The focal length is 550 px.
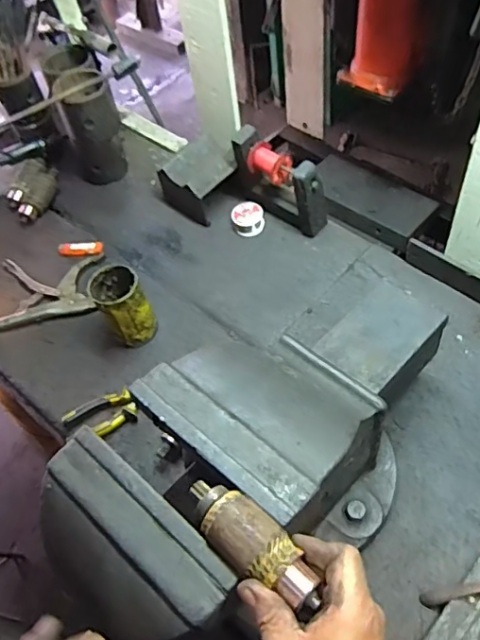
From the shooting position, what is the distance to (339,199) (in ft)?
4.185

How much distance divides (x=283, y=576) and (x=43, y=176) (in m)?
0.978

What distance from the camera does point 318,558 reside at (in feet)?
1.278

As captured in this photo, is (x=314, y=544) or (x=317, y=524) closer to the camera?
(x=314, y=544)

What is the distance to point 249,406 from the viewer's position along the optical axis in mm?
507

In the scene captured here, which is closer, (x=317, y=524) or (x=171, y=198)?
(x=317, y=524)

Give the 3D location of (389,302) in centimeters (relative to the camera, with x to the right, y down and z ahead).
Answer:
(19.0, -2.2, 69.1)

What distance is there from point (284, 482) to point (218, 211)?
692 mm

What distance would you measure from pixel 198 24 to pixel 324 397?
88.4 centimetres

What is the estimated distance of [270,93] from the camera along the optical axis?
2.629 metres

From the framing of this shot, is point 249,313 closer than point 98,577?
No

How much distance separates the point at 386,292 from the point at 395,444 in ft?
0.685

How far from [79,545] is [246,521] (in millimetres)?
150

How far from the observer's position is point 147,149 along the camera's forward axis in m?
1.202

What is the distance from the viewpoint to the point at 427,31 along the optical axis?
997 mm

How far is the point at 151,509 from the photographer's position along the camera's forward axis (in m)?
0.444

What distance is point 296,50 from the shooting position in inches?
54.52

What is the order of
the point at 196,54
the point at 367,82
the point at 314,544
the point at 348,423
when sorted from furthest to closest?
1. the point at 196,54
2. the point at 367,82
3. the point at 348,423
4. the point at 314,544

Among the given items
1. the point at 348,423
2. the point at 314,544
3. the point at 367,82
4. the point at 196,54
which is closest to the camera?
the point at 314,544

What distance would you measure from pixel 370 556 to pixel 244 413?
0.302 m

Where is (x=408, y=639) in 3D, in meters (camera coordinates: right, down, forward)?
(0.193, 0.365, 0.593)

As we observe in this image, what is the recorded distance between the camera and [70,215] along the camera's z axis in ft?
3.638

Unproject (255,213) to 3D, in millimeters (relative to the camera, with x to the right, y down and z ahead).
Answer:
(30, -190, 1009)
